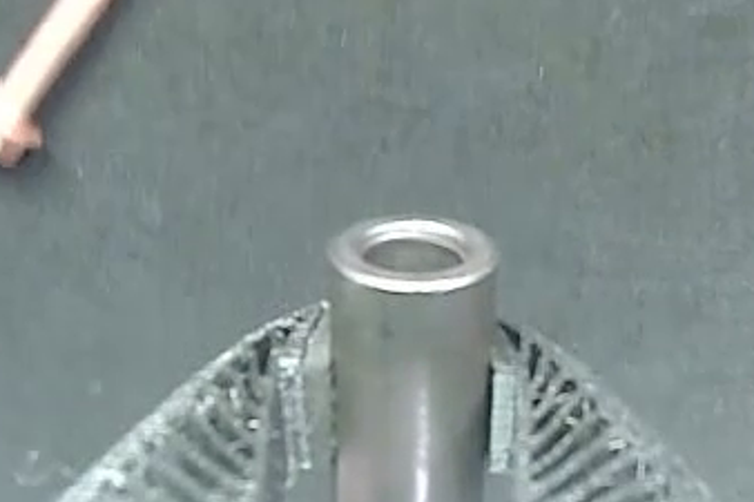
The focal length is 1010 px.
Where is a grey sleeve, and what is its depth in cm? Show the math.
Position in the image: (413, 436)
Edges: (333, 390), (489, 385)
Size in pixels = sqrt((489 - 333)^2 + (390 - 385)^2) = 156 px
Actual size ≈ 1.8 cm
Distance from the camera = focal length * actual size / size in pixels = 1010 * 1.8 / 156 = 11.7 cm
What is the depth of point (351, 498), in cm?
12.3
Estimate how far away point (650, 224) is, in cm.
25.0
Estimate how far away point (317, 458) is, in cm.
12.0
